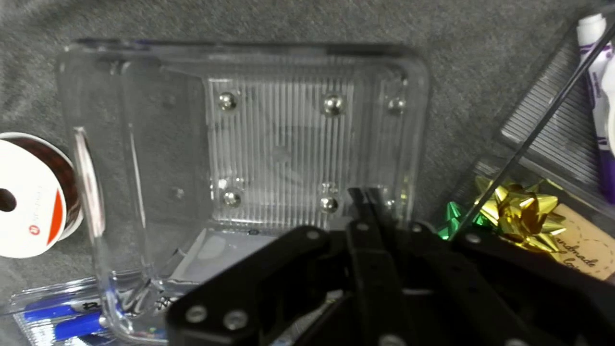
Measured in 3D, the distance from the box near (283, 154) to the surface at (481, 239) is 0.097 m.
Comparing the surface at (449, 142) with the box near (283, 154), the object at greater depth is the surface at (449, 142).
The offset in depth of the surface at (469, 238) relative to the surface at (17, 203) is -0.153 m.
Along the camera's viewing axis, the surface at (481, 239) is 0.119 m out.
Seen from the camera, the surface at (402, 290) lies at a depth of 0.089 m.
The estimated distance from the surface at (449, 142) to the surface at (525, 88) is 0.066 m.
